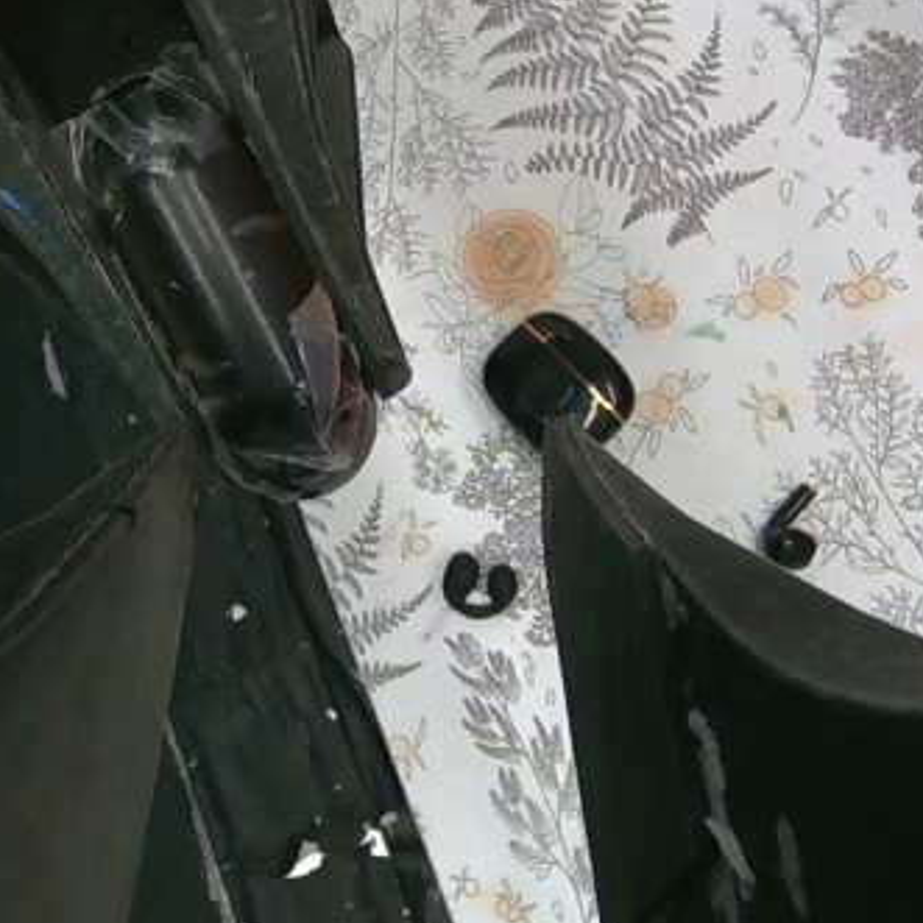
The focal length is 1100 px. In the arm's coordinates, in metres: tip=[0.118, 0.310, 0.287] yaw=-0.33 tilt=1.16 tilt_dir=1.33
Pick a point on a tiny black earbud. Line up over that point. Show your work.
Tiny black earbud: at (467, 570)
Where the gripper would land: (373, 455)
Offset right in the image ≈ -0.020 m (measured parallel to the ground, though from here the point appears right of the landing spot)
Offset up in the image ≈ -0.003 m
Image right, in the arm's axes = (cos(yaw), sin(yaw)) = (cos(-0.33), sin(-0.33)) = (0.946, -0.324)
Image up, in the arm's axes = (-sin(yaw), cos(yaw)) = (0.324, 0.946)
Move = offset right * image right + offset up * image up = -0.020 * (0.946, -0.324) + (-0.003) * (0.324, 0.946) = (-0.020, 0.004) m
New position = tip + move = (0.118, 0.310) + (-0.020, 0.004) = (0.098, 0.314) m
Length of the move = sqrt((-0.020)^2 + 0.004^2) = 0.02040 m
Already lined up (within 0.02 m)? 0.02040 >= 0.02, so no
